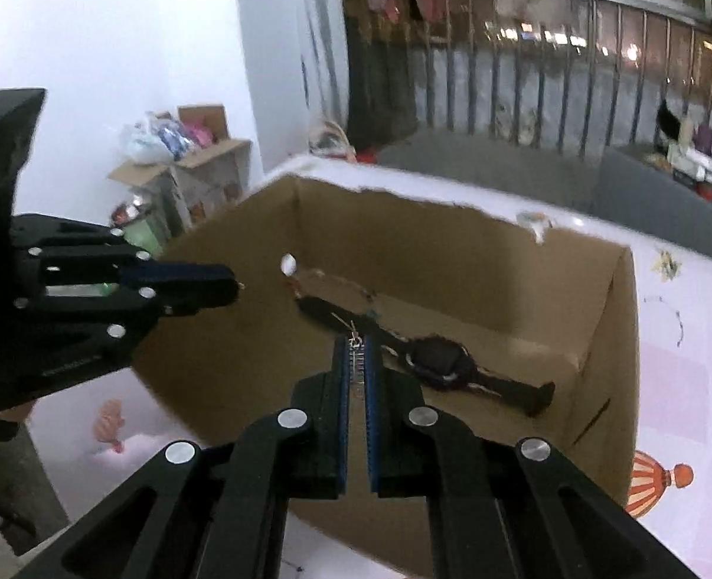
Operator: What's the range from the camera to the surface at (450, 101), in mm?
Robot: About 2093 millimetres
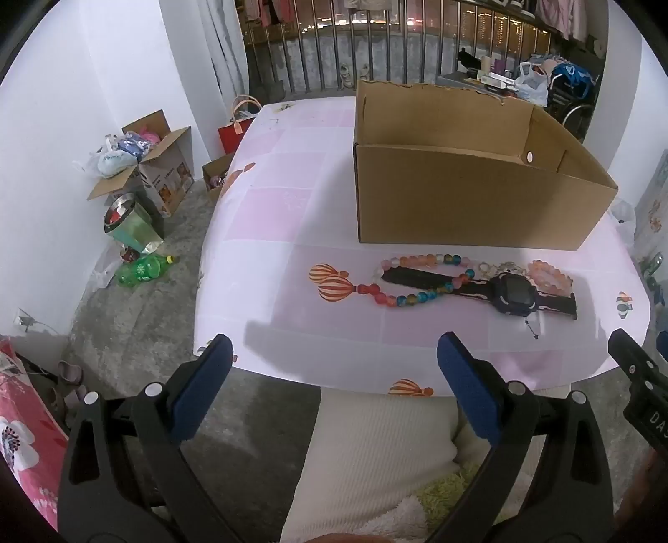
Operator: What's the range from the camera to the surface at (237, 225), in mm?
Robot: About 307 millimetres
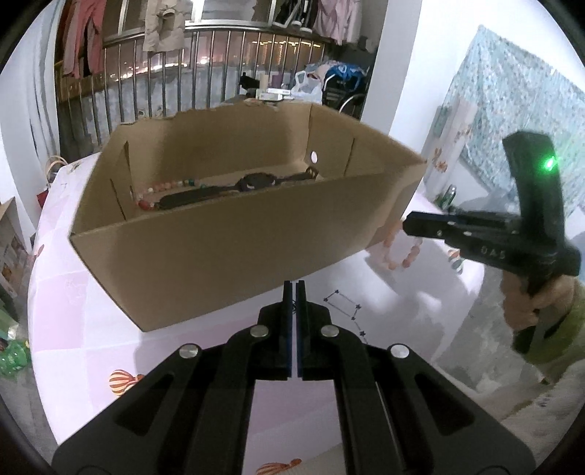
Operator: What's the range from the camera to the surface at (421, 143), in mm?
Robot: About 1394 millimetres
